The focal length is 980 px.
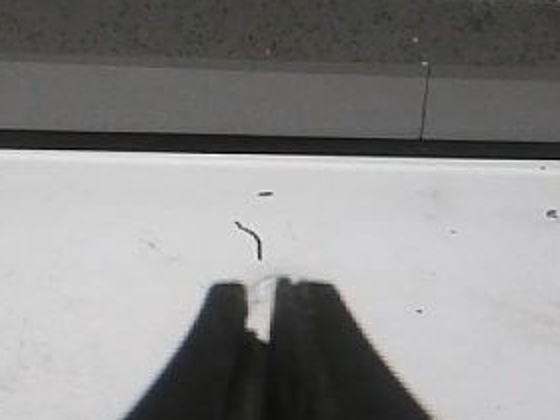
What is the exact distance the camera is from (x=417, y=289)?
0.443 meters

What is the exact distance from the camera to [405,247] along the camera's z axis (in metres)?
0.472

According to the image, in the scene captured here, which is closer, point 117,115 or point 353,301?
point 353,301

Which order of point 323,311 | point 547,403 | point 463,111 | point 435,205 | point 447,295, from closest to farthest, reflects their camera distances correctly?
1. point 323,311
2. point 547,403
3. point 447,295
4. point 435,205
5. point 463,111

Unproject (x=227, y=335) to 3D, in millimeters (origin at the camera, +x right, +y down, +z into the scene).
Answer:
(-6, 13, 104)

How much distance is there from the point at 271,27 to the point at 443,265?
0.503ft

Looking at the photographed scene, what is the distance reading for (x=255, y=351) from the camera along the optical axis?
0.109 m

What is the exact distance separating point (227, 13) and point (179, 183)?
0.093 metres

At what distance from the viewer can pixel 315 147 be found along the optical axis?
0.556 m

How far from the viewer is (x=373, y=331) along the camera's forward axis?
16.40 inches

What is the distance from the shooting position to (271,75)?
1.726ft

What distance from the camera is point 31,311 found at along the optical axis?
0.417m

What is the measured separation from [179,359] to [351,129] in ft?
1.494

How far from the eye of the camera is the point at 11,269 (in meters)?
0.442

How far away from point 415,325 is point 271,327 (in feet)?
1.024

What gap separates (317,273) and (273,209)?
0.189ft

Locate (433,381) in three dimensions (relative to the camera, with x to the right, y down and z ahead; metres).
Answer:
(0.060, 0.066, 0.391)

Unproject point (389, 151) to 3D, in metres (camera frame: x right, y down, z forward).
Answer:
(0.062, -0.034, 0.560)

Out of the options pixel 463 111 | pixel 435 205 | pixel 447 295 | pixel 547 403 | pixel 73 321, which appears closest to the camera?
pixel 547 403

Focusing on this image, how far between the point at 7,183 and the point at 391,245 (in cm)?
19.9

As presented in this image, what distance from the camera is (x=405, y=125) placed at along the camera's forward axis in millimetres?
547

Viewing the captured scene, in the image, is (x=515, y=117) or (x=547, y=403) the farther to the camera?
(x=515, y=117)
